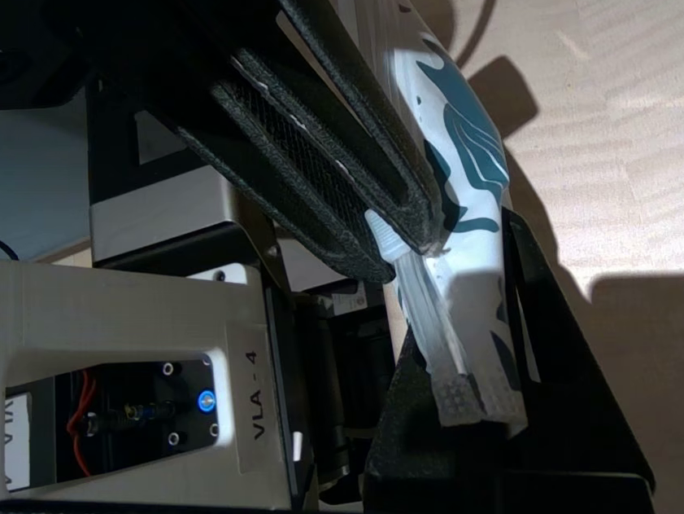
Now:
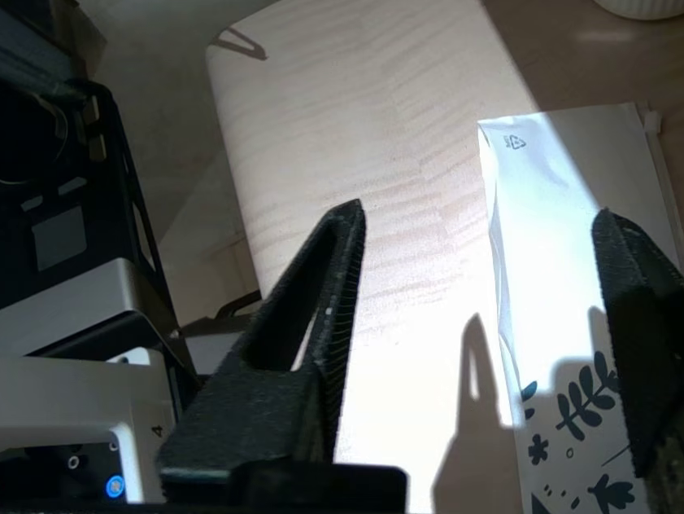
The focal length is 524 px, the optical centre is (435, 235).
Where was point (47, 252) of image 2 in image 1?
[149, 145]
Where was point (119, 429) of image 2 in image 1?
[213, 353]
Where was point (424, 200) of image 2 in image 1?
[606, 148]
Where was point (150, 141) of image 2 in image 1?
hidden
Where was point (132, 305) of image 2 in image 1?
[231, 216]
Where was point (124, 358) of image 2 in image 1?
[220, 272]
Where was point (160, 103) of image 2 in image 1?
out of view
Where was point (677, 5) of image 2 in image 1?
out of view
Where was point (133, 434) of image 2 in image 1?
[227, 358]
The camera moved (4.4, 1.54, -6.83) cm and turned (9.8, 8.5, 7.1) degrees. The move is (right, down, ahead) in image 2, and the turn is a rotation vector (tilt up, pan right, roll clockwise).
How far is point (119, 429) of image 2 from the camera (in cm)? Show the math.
In image 1: (213, 353)
Lens distortion: small
With the camera's turn undone = (213, 353) rotated by (-9.8, -8.5, -7.1) degrees = (122, 502)
Disparity in y = 502 − 429 = 73 px
Pixels from centre = 502 − 235 = 267 px
Depth = (focal length × move down − pixels from centre × move ahead) / disparity = (524 × 1.54 − 267 × (-6.83)) / 73 = (806.96 − (-1823.61)) / 73 = 2630.57 / 73 = 36.0 cm
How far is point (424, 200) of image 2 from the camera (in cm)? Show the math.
In image 1: (606, 148)
Lens distortion: small
With the camera's turn undone = (606, 148) rotated by (-9.8, -8.5, -7.1) degrees = (515, 225)
Disparity in x = 515 − 424 = 91 px
Pixels from centre = 515 − 435 = 80 px
Depth = (focal length × move right − pixels from centre × move ahead) / disparity = (524 × 4.4 − 80 × (-6.83)) / 91 = (2305.6 − (-546.4)) / 91 = 2852 / 91 = 31.3 cm
